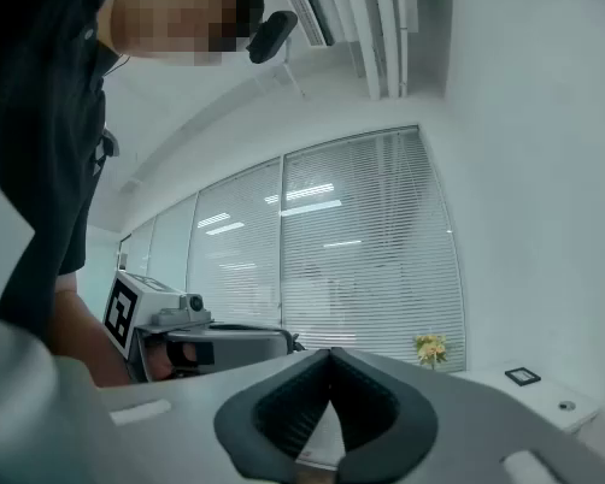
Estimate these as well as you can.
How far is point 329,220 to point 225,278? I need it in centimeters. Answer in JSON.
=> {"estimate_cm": 99.8}
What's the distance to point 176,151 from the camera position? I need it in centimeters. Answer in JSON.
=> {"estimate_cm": 277.3}
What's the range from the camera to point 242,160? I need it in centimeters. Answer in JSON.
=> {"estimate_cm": 179.9}
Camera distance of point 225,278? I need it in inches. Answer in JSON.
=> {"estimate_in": 59.8}
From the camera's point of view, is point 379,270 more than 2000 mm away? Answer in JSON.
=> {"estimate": false}
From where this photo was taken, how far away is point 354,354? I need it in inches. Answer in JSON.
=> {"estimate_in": 3.5}
